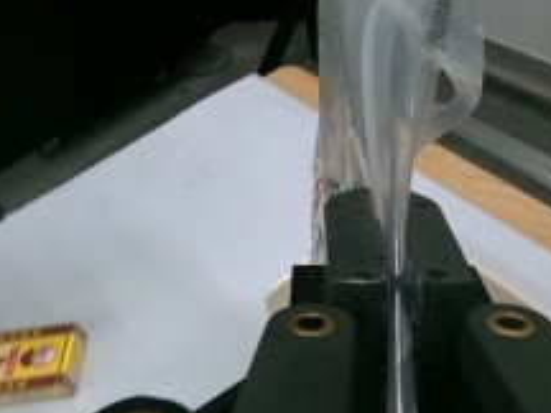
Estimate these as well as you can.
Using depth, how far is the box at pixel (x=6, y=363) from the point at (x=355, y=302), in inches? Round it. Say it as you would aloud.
nineteen inches
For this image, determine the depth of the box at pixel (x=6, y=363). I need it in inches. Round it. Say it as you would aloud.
nineteen inches
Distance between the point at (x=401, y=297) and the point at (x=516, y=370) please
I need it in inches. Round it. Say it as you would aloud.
one inch
